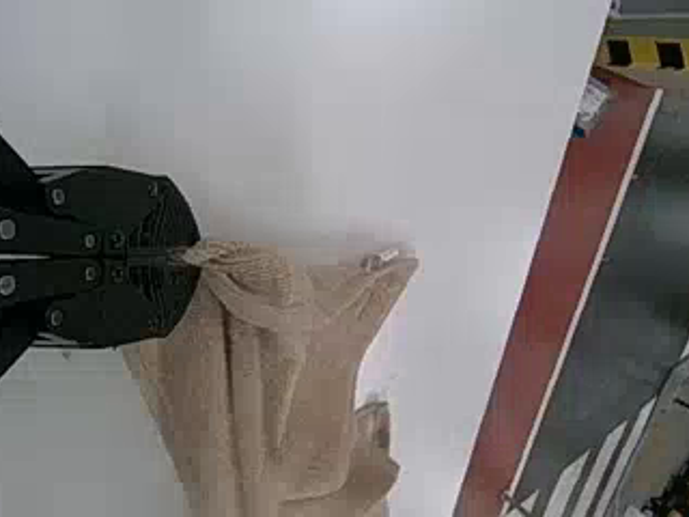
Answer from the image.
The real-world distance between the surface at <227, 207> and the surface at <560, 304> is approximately 2.833 m.
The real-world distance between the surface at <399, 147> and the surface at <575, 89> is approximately 0.247 m.
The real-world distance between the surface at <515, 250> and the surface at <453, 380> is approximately 0.163 m.
